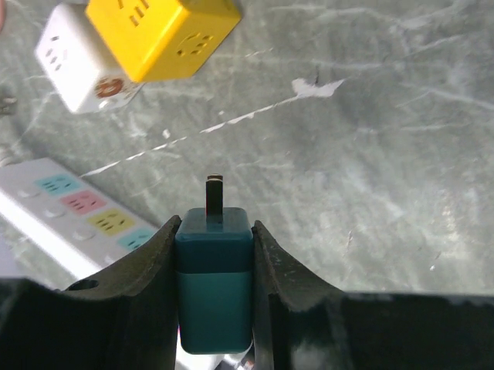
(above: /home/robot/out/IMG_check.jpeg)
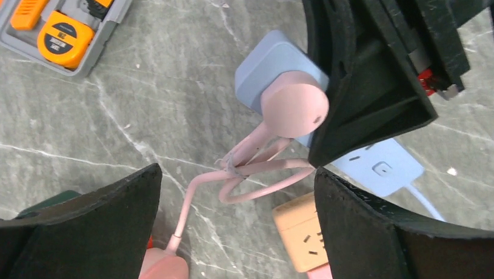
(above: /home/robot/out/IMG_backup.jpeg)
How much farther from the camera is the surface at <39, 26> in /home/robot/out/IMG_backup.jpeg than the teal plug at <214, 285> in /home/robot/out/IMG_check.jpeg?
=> 0.22m.
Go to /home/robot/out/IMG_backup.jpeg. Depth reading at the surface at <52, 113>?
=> Roughly 0.33m.
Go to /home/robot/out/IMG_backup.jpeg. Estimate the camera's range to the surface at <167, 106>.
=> Roughly 0.32m.
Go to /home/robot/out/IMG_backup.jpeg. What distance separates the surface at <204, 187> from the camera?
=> Roughly 0.31m.
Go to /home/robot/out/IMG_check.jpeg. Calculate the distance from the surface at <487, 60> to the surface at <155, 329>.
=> Roughly 0.19m.
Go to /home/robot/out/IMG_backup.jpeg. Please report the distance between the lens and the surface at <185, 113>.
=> Roughly 0.32m.
